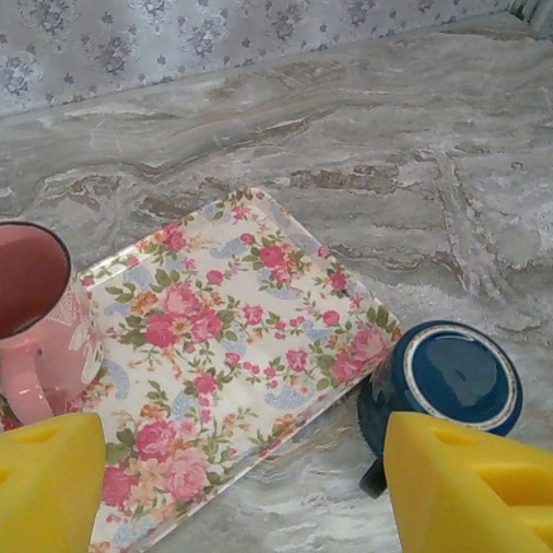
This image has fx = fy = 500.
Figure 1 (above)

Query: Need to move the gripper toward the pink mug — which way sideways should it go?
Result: left
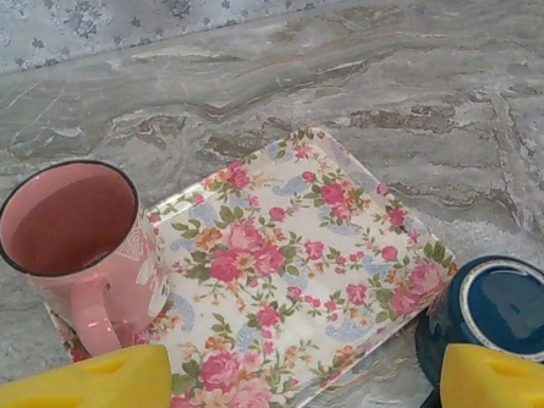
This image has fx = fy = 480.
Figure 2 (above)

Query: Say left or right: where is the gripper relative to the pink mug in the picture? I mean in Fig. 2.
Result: right
